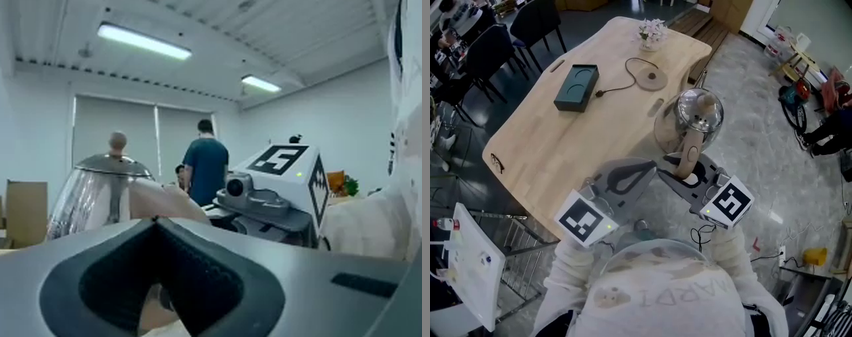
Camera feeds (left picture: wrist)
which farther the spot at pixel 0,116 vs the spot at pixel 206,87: the spot at pixel 206,87
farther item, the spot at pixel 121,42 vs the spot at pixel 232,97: the spot at pixel 232,97
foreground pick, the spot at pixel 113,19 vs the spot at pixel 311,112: the spot at pixel 113,19
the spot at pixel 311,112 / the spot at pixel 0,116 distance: 6.2m
